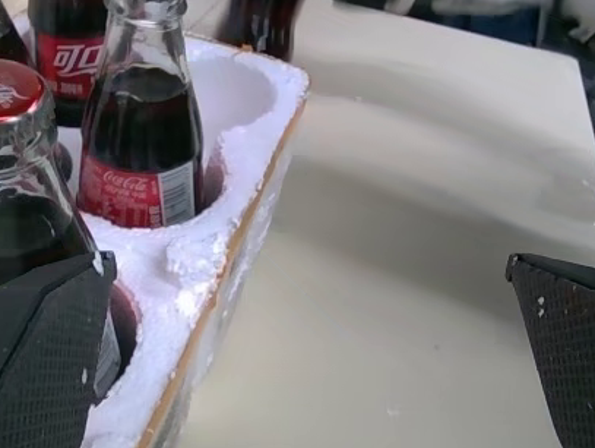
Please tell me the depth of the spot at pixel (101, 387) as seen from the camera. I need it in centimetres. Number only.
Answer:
16.5
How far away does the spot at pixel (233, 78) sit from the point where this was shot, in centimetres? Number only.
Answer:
29.9
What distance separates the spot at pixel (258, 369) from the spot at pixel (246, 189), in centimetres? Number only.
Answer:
9.5
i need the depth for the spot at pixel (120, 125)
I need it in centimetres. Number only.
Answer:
20.0
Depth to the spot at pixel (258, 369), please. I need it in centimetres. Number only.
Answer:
27.8
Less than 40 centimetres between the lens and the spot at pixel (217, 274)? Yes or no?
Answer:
Yes.
